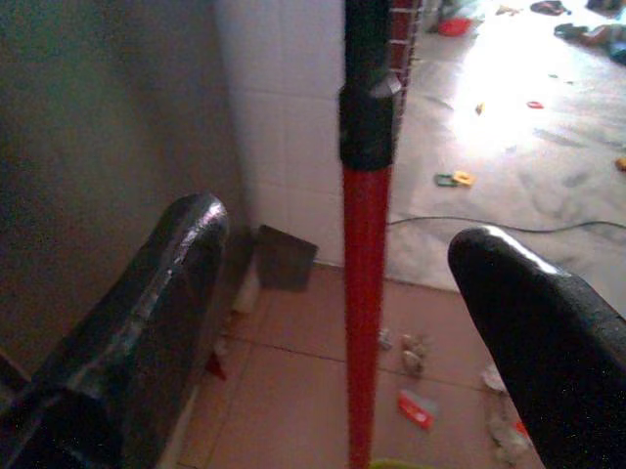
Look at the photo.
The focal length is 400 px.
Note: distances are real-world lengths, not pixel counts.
pixel column 350, row 90–pixel column 31, row 222 distance: 376mm.
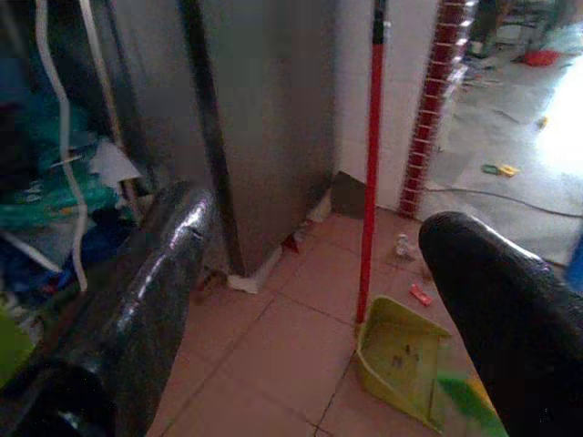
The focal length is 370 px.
pixel column 75, row 177–pixel column 143, row 236 distance: 768mm.
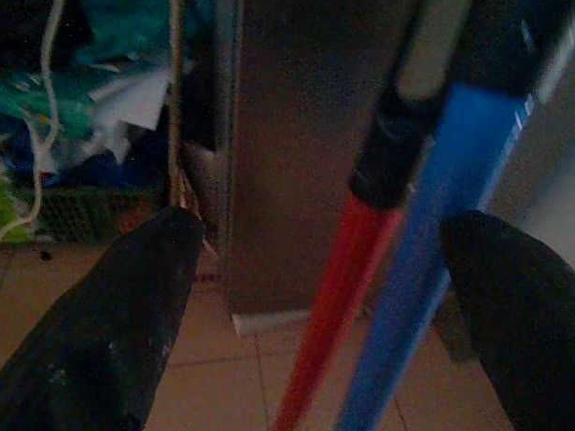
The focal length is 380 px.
pixel column 268, row 76–pixel column 135, row 241 distance: 387mm.
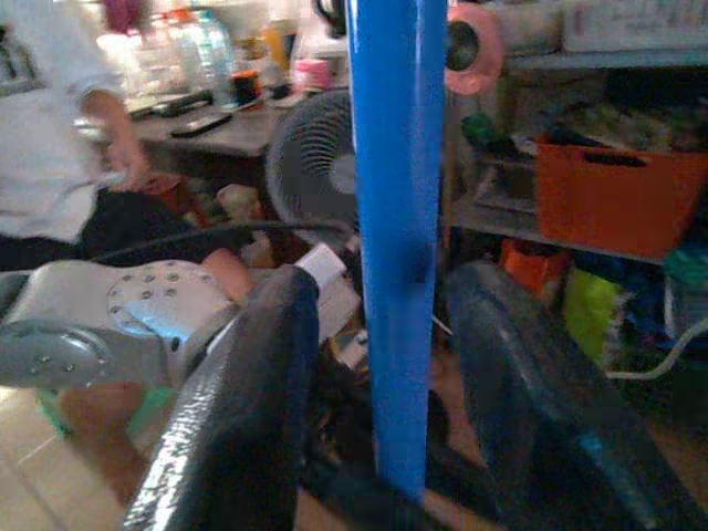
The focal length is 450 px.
pixel column 437, row 118–pixel column 508, row 146 distance: 982mm.
